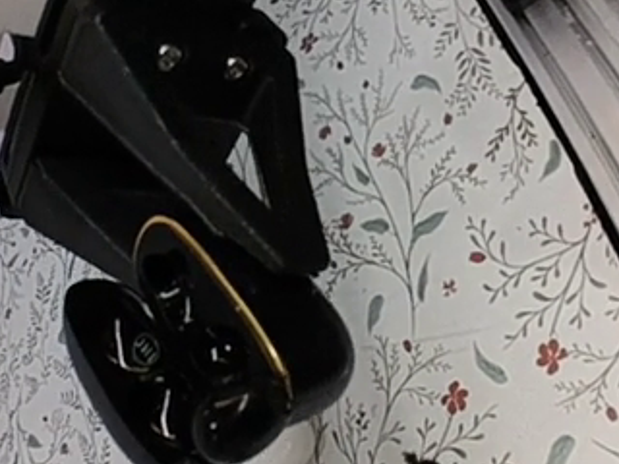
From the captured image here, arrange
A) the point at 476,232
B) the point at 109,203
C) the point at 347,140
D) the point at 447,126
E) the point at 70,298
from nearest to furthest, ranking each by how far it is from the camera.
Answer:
1. the point at 70,298
2. the point at 109,203
3. the point at 476,232
4. the point at 447,126
5. the point at 347,140

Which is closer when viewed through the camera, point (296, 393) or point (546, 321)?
point (296, 393)

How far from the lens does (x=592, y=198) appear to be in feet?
1.216

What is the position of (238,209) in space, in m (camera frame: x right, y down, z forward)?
(-0.015, -0.005, 0.137)

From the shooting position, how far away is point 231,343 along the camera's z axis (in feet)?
0.418

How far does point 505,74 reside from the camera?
1.392 ft

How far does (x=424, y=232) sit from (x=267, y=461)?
19.1cm

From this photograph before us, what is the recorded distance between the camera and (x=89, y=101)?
0.490ft

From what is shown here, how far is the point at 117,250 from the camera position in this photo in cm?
15.7

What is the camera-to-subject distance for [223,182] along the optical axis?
0.140m

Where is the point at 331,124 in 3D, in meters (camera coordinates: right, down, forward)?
(0.017, -0.084, 0.510)

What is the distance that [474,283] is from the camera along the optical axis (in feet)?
1.296

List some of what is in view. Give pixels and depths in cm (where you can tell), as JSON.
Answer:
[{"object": "white oval pebble", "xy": [271, 463]}, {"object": "case", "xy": [204, 347], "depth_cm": 13.1}, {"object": "earbud", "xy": [213, 424], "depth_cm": 11.2}]

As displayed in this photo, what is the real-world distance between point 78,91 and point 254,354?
78 millimetres

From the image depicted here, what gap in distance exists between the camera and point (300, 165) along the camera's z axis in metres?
0.162

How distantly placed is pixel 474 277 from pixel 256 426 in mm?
305

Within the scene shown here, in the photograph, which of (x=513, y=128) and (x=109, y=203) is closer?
(x=109, y=203)

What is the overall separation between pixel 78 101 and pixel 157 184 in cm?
3.2
